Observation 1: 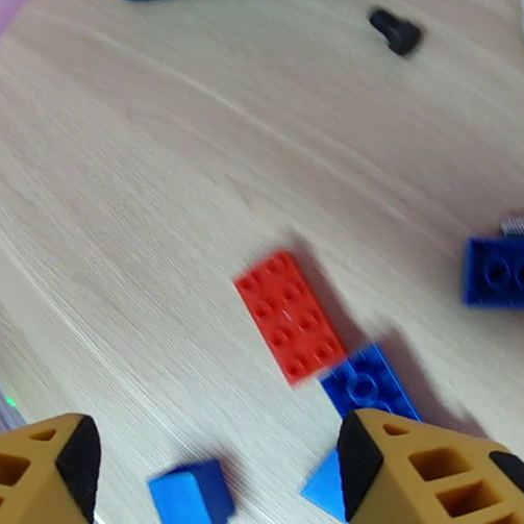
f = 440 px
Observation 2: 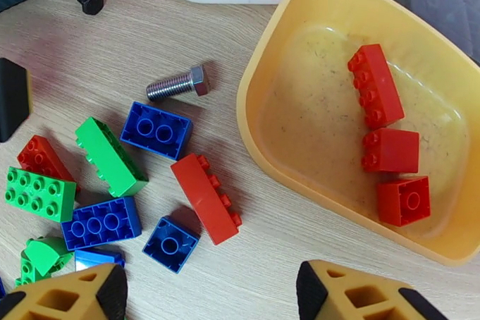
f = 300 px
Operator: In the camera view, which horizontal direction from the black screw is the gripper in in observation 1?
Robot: left
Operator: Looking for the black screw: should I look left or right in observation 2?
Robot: left
